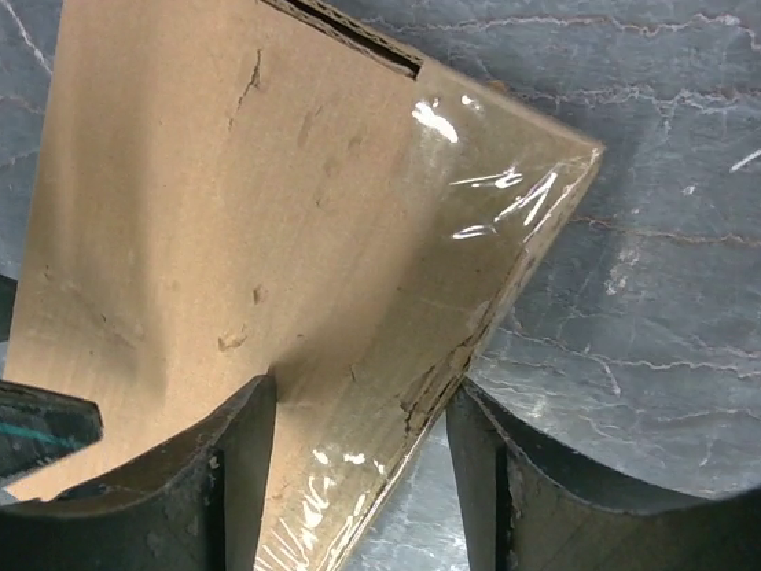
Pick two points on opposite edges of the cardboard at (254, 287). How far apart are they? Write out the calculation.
Physical size ≈ 12.8 cm
Endpoints: (41, 148), (440, 409)
Size in pixels = √((440 − 41)² + (409 − 148)²) = 477 px
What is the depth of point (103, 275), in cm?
15.4
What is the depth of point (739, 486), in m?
0.151
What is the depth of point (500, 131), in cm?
10.7
